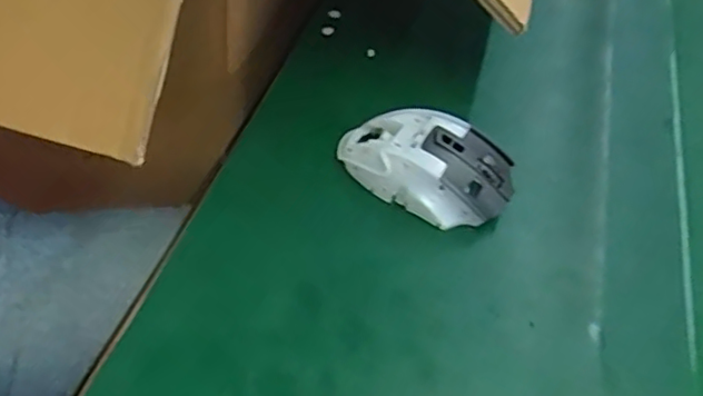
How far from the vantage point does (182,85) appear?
59.4cm

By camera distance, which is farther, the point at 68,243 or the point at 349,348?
the point at 68,243

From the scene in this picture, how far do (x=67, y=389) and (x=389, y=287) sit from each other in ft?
0.761

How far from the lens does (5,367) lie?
0.439 m

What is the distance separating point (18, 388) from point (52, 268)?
0.080 m

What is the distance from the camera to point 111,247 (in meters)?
0.471

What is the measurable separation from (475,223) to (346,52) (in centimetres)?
19.8

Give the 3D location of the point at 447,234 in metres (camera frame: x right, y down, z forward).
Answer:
(0.060, 0.023, 0.424)

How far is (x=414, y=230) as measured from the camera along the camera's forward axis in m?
0.429

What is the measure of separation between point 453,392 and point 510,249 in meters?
0.110

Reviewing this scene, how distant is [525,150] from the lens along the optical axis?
47.9 centimetres

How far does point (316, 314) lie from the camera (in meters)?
0.378

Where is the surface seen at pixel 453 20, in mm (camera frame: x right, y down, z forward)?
(82, -144, 549)

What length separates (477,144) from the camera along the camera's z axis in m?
0.434

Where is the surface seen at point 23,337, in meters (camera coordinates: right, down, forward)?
(-0.214, 0.091, 0.443)

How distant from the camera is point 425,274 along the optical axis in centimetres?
40.3

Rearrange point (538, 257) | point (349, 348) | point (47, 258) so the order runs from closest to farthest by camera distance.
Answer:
point (349, 348) < point (538, 257) < point (47, 258)

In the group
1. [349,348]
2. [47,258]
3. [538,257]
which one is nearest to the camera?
[349,348]

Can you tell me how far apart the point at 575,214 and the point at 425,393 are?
0.562ft

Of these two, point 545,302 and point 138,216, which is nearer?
point 545,302

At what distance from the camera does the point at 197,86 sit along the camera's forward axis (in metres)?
0.587

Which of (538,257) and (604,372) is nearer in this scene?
(604,372)

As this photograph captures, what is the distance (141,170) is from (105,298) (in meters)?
0.231
